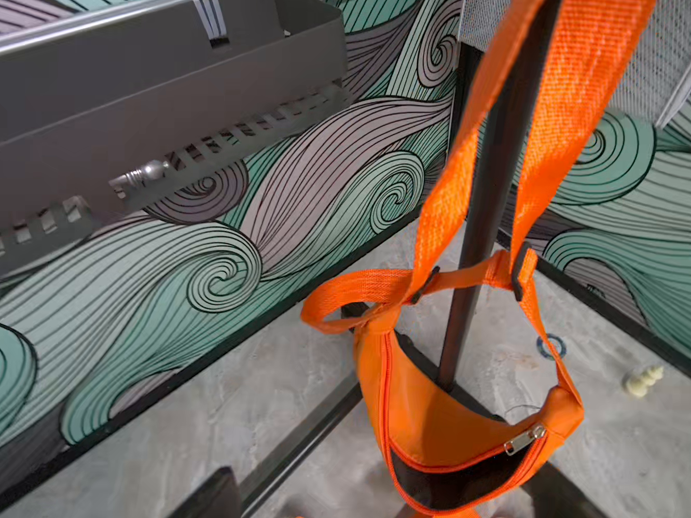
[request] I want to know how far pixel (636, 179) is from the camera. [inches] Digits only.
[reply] 17.5
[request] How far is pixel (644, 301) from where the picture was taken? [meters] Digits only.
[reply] 0.507
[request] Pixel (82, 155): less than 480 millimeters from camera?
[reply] yes
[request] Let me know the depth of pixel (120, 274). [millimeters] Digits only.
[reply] 444
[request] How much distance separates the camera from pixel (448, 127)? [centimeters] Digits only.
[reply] 65.7
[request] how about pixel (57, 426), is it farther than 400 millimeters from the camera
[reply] yes
